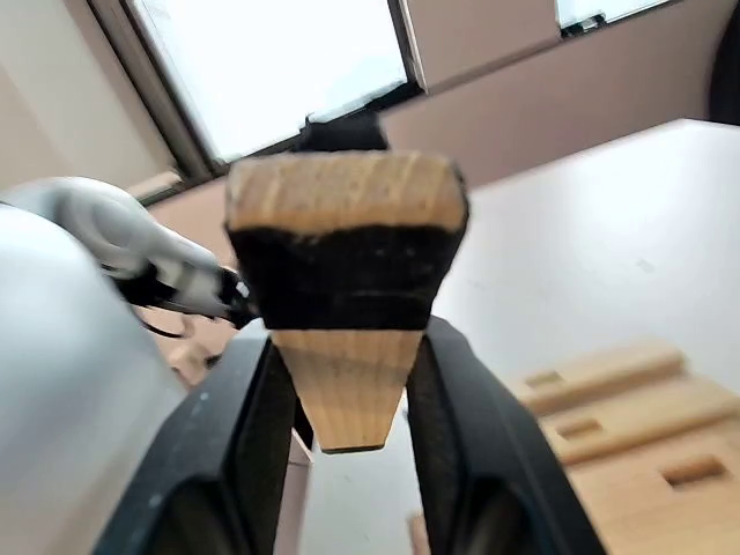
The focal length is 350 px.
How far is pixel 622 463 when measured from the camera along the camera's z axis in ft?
0.767

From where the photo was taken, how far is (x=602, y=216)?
1.668ft

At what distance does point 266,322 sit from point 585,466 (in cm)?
26.9

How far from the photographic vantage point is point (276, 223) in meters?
0.053

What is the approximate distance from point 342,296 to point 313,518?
314 mm

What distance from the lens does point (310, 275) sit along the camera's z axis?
0.197ft

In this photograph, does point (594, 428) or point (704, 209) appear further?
point (704, 209)

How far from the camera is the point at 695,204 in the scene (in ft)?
1.492

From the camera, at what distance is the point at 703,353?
297mm

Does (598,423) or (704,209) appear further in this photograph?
(704,209)

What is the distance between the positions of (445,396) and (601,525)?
0.227 metres

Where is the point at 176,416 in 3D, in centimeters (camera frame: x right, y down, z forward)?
(-3.3, 2.1, 6.2)

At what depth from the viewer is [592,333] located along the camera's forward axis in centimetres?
35.3

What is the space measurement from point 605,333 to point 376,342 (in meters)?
0.363

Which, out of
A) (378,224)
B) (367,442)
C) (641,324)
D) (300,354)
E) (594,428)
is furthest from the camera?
(641,324)

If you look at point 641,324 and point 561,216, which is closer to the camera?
point 641,324

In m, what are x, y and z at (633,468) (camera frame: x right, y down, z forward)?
(0.176, 0.112, 0.229)

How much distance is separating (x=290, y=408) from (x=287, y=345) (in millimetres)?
19

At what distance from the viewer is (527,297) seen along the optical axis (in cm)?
42.9

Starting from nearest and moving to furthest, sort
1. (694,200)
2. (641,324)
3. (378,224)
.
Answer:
(378,224) → (641,324) → (694,200)

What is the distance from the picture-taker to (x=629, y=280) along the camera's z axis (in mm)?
392

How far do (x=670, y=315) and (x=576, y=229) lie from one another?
0.206 meters

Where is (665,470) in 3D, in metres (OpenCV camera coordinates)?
(0.191, 0.109, 0.220)
